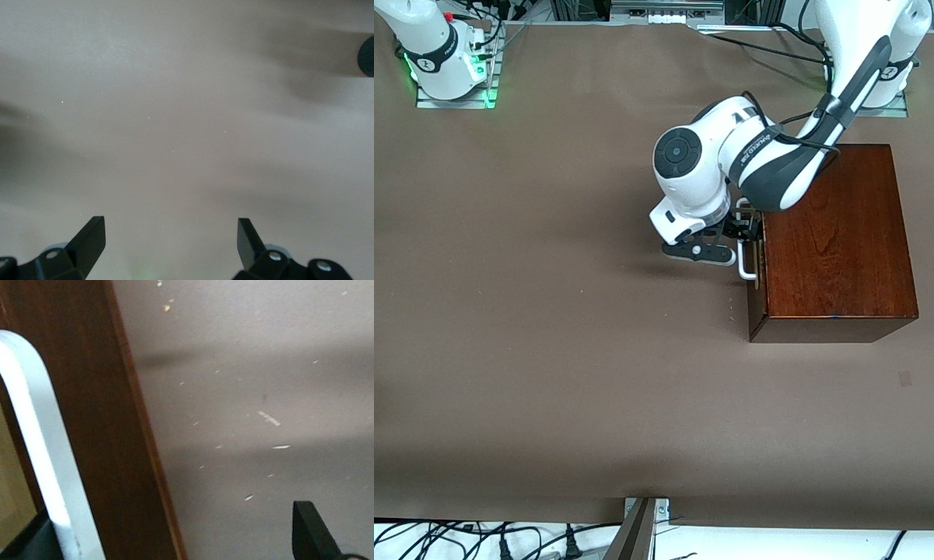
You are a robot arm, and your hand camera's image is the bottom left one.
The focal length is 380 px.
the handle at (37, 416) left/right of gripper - left
